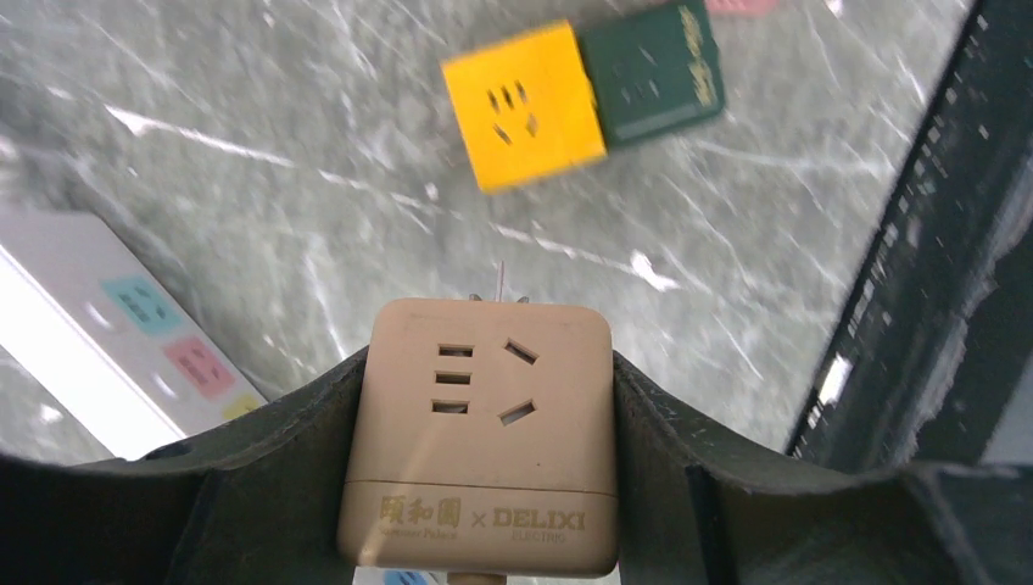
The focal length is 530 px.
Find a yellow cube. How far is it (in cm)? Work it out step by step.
Location: (518, 82)
Endpoints: (504, 42), (547, 174)
Span in the image = √((547 − 504)² + (174 − 42)²) = 139 px
Real span ≈ 5.8 cm
Depth = focal length × real span / span in the image = 530 × 5.8 / 139 = 22.1 cm
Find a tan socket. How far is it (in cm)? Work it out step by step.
Location: (483, 482)
Endpoints: (355, 434), (614, 445)
Span in the image = √((614 − 355)² + (445 − 434)²) = 259 px
Real span ≈ 5.6 cm
Depth = focal length × real span / span in the image = 530 × 5.6 / 259 = 11.5 cm
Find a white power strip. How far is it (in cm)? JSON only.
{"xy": [98, 332], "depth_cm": 22.8}
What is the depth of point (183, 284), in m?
0.295
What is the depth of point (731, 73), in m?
0.290
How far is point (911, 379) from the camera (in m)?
0.325
